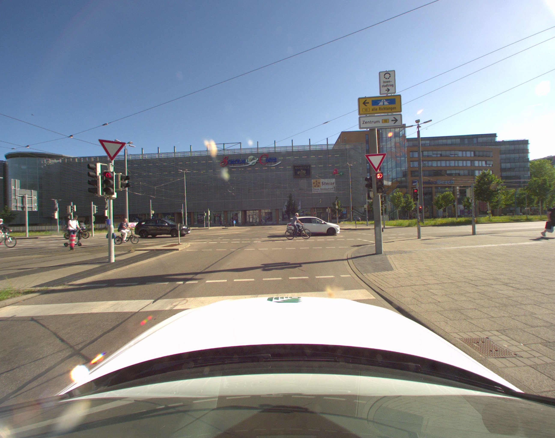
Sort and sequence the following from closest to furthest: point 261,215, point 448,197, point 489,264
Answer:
point 489,264 < point 448,197 < point 261,215

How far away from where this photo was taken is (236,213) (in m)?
64.4

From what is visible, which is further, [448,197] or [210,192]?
[210,192]

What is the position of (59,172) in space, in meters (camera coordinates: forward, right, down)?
(66.76, -71.34, -14.39)

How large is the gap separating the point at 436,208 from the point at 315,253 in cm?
7537

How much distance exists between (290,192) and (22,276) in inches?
2321

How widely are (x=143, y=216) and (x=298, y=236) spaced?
68357mm

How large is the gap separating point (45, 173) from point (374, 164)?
99.9 m

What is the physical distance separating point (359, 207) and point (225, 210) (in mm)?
41392

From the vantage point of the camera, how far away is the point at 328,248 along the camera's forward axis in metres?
10.2

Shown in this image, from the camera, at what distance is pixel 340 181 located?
204 ft

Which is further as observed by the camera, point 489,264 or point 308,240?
point 308,240

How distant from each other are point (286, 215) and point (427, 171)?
47.8m

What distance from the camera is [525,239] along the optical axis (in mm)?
9983

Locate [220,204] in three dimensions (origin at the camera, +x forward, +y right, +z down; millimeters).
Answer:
(64189, -18960, -4040)

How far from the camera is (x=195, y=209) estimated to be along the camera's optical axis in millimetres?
64642

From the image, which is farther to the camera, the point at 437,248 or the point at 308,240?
the point at 308,240

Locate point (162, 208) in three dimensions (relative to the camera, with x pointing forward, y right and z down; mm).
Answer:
(65506, -37494, -2842)

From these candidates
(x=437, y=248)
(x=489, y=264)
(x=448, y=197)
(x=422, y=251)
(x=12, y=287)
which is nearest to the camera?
(x=12, y=287)

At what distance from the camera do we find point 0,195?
2704 inches

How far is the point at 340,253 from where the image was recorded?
29.0 ft

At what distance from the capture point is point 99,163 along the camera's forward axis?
23.9 ft

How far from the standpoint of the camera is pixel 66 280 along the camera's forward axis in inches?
206
